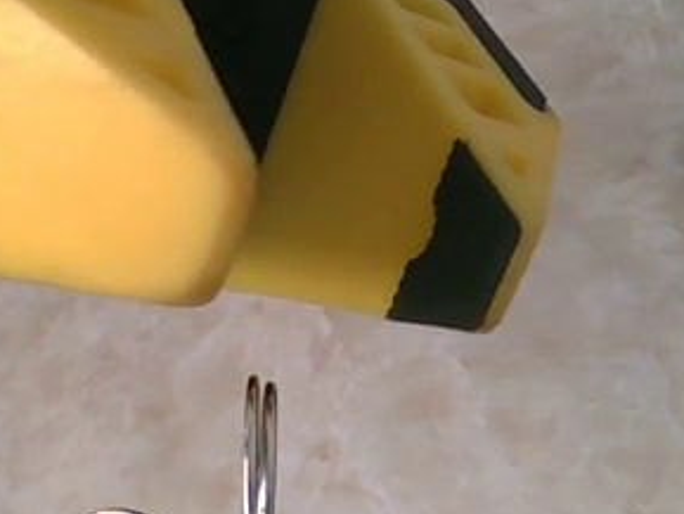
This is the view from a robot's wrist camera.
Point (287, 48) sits 0.148 metres from the camera.
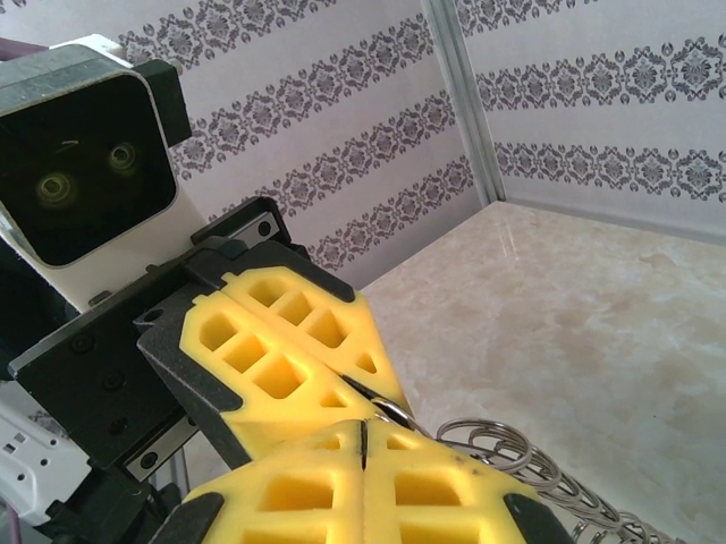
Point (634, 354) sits 0.470 metres from the camera.
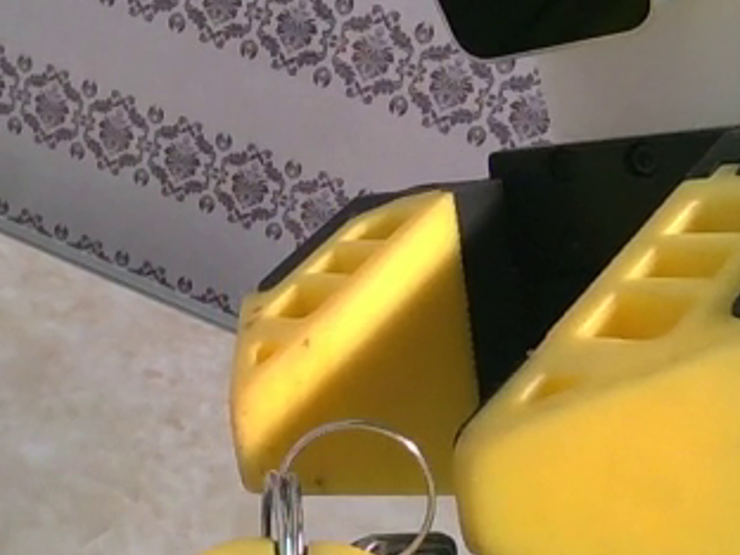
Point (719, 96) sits 0.172 metres from the camera.
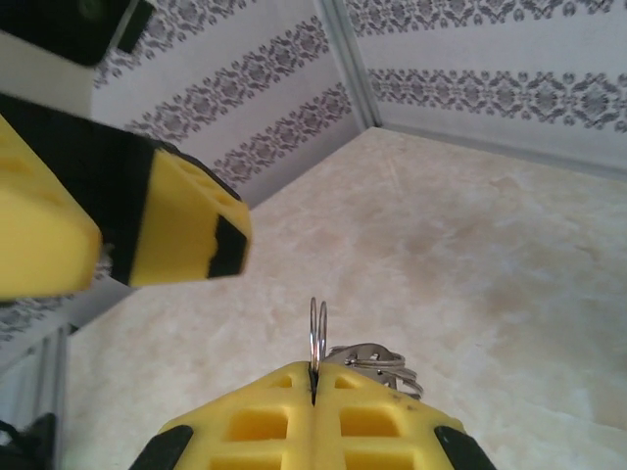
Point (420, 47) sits 0.622 metres from the camera.
